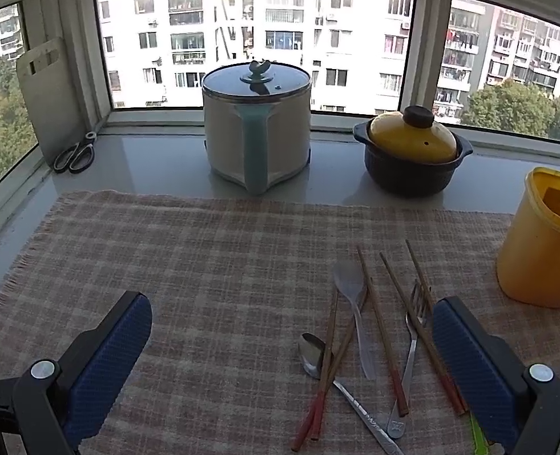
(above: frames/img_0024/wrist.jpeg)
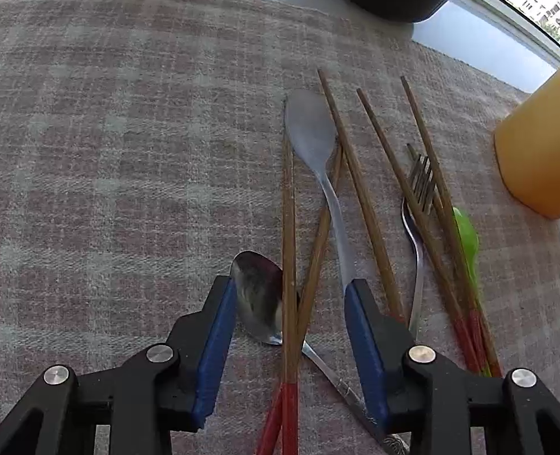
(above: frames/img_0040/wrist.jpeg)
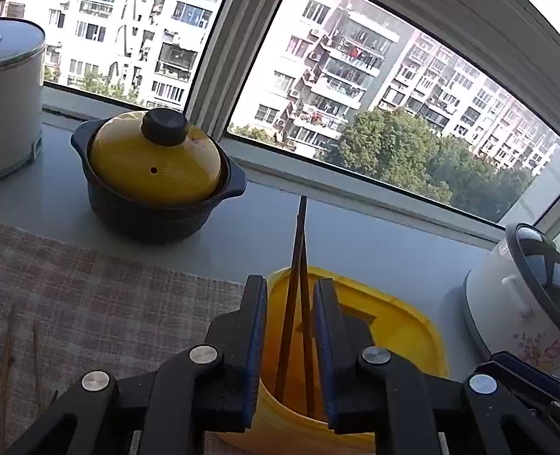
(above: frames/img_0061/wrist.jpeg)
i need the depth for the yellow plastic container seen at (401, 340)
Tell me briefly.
Maybe 26.0 cm.
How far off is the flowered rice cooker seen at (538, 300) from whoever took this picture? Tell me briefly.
The depth is 35.2 cm.
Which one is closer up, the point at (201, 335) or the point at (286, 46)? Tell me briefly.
Closer: the point at (201, 335)
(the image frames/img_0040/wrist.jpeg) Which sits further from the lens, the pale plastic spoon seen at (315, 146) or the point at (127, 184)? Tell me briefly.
The pale plastic spoon seen at (315, 146).
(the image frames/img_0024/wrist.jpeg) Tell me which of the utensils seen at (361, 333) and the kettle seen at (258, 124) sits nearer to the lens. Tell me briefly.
The utensils is the nearer one.
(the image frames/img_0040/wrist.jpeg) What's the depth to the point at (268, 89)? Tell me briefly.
21.9 cm, roughly.
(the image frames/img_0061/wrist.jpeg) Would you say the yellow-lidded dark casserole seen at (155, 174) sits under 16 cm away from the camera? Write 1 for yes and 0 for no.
0
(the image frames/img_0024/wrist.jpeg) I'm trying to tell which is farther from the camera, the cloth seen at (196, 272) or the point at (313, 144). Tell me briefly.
My answer is the point at (313, 144).
